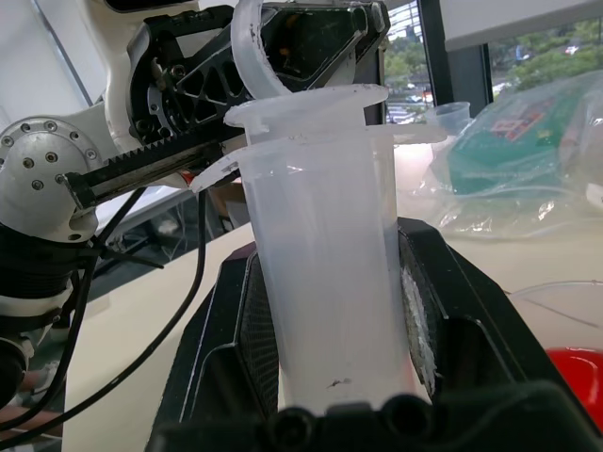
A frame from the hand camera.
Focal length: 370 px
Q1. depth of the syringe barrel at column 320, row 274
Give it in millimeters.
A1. 78 millimeters.

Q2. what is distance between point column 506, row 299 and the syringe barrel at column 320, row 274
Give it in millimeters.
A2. Roughly 34 millimeters.

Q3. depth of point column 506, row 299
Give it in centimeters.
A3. Depth: 6.3 centimeters.

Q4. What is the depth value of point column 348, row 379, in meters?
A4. Close to 0.084 meters.

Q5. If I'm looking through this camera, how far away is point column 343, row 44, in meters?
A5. 0.086 meters from the camera.

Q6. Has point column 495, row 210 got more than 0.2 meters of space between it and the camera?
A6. Yep.

